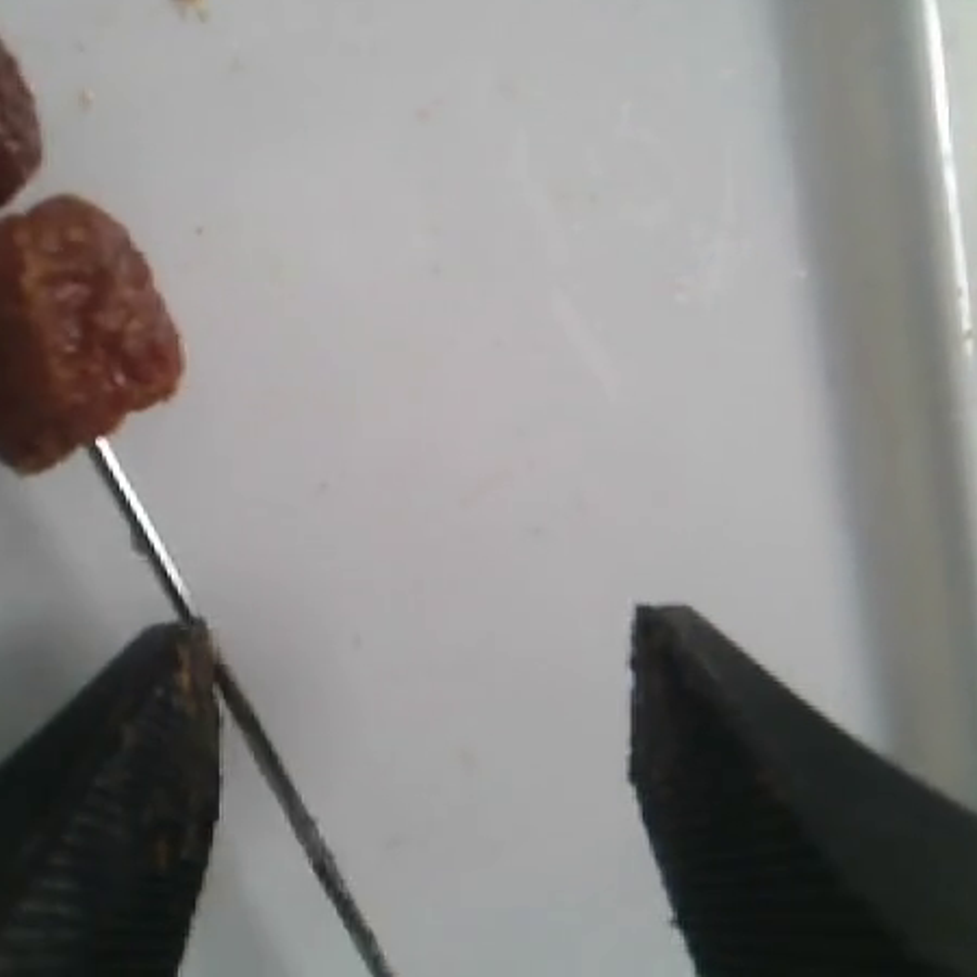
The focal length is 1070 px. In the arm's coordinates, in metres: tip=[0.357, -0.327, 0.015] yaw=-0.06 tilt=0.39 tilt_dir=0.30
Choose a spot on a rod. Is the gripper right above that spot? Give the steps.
Rod: pixel (150, 550)
Going straight down, the gripper lands at: (348, 607)
Error right in the picture ≈ -0.025 m
Error up in the picture ≈ 0.012 m
Picture right, in the arm's axes = (cos(yaw), sin(yaw)) = (cos(-0.06), sin(-0.06)) = (0.998, -0.060)
Picture up, in the arm's axes = (-sin(yaw), cos(yaw)) = (0.060, 0.998)
Move = error right × picture right + error up × picture up = -0.025 × (0.998, -0.060) + 0.012 × (0.060, 0.998) = (-0.024, 0.013) m
Goal = tip + move = (0.357, -0.327) + (-0.024, 0.013) = (0.333, -0.314) m
Distance to move = √((-0.024)² + 0.013²) = 0.027 m
Lined up (within 0.02 m)? 0.027 ≥ 0.02, so no
